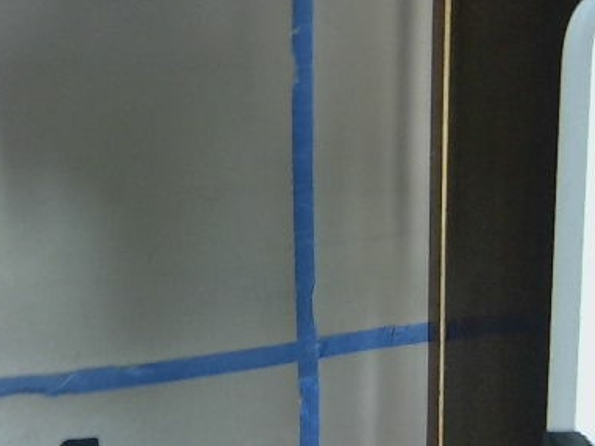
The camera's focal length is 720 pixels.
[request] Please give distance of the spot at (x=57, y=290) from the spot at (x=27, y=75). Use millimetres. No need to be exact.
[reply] 90 mm
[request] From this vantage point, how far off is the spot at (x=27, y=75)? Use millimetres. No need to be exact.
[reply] 284 mm
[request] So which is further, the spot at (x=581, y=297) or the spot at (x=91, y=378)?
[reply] the spot at (x=91, y=378)
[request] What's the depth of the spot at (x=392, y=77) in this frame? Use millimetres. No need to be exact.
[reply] 336 mm
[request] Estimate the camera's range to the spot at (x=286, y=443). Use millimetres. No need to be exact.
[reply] 346 mm
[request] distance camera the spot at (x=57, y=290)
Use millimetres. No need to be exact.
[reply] 301 mm
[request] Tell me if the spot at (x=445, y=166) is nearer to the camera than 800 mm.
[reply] yes
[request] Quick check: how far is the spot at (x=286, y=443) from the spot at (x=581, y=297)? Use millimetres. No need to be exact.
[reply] 194 mm
